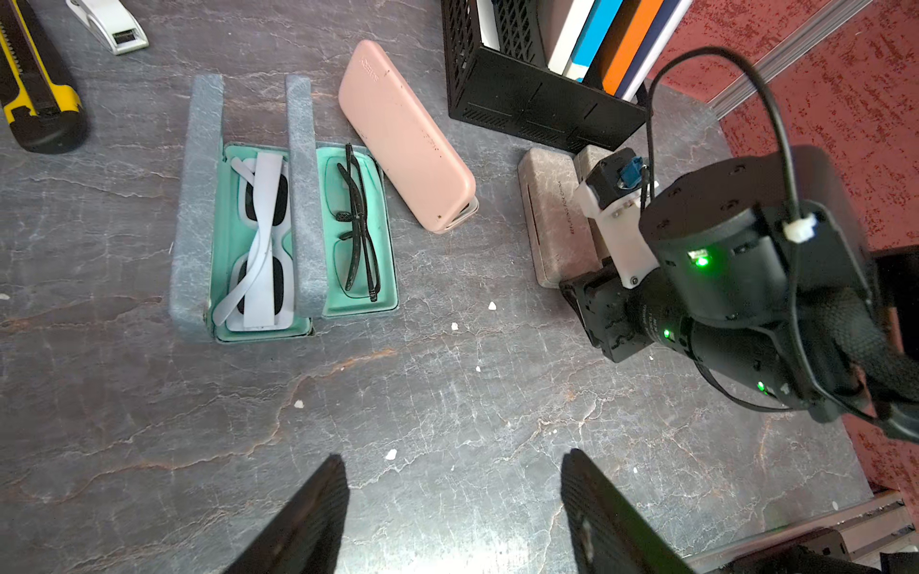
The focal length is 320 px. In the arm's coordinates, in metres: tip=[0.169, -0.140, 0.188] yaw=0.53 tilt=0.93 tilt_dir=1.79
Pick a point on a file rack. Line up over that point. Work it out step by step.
File rack: at (497, 90)
Spot straight below the gripper: (368, 443)
Offset right in the image ≈ 0.105 m
Offset up in the image ≈ 0.351 m
Image right, in the arm's axes = (cos(yaw), sin(yaw)) = (cos(0.53), sin(0.53)) = (0.863, 0.506)
Image up, in the arm's axes = (-sin(yaw), cos(yaw)) = (-0.506, 0.863)
Move = offset right · image right + offset up · image up = 0.105 · (0.863, 0.506) + 0.351 · (-0.506, 0.863) = (-0.087, 0.356) m
New position = tip + move = (0.169, -0.140) + (-0.087, 0.356) = (0.082, 0.216) m
Length of the move = √((-0.087)² + 0.356²) = 0.366 m
Lined up already (within 0.02 m)? 0.366 ≥ 0.02, so no
